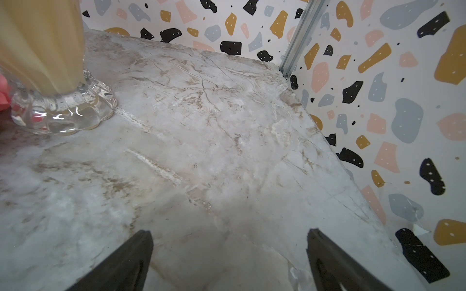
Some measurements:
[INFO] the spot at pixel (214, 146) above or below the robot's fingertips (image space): above
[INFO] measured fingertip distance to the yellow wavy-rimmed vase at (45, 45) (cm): 18.6
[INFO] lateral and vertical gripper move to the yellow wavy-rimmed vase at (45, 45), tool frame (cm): 13.9 to the left, then 9.5 up
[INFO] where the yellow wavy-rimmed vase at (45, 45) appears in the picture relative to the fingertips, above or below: above
